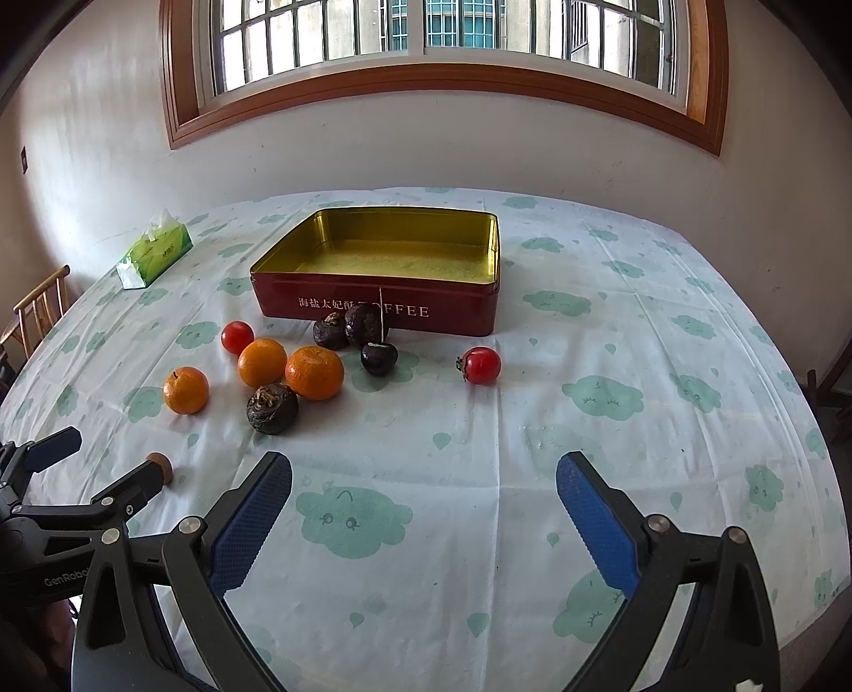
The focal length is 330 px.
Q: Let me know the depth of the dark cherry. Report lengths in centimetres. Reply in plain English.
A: In camera coordinates, the dark cherry has a depth of 23.7 centimeters.
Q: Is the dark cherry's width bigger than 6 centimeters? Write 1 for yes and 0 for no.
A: 0
